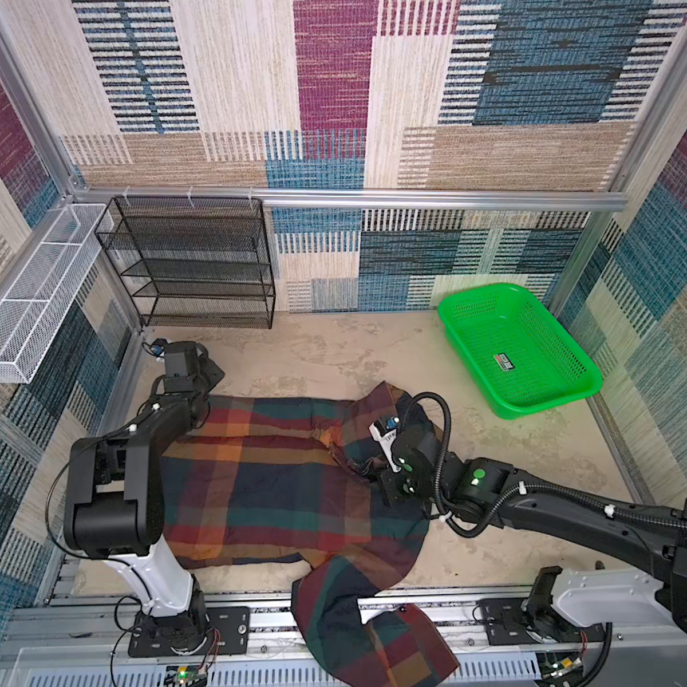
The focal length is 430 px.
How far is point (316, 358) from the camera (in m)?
1.14
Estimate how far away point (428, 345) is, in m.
1.17
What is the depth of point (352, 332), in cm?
119.8
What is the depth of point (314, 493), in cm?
89.7
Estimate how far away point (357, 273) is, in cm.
118.3
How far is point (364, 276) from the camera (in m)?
1.18
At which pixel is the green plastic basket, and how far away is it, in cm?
(520, 362), 111.6 cm
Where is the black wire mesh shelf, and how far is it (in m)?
(218, 272), 1.161 m
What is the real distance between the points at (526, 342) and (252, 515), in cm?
82.1
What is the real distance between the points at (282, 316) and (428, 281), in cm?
42.2
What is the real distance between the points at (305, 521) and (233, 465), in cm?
20.8
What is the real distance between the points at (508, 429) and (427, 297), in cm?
44.0
